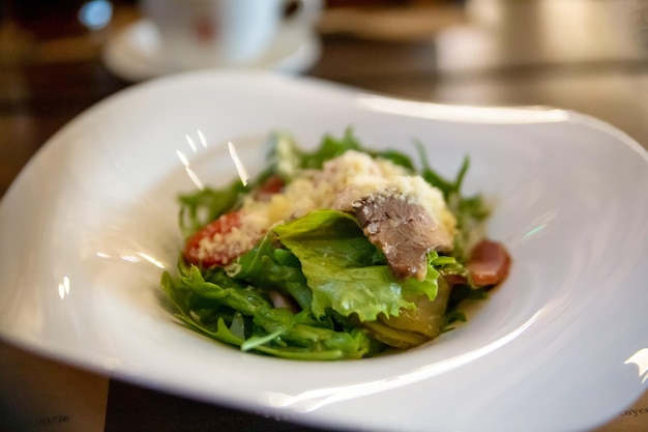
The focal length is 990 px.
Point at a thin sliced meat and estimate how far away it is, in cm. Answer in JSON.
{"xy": [401, 233], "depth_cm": 40.0}
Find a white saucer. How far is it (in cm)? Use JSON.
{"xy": [152, 61], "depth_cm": 68.2}
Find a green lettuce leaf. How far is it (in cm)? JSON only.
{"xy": [349, 267], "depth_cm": 41.1}
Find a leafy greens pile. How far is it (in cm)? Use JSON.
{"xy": [319, 270], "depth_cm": 40.1}
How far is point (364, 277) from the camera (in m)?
0.40
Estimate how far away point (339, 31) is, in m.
0.78
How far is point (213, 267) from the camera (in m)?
0.43
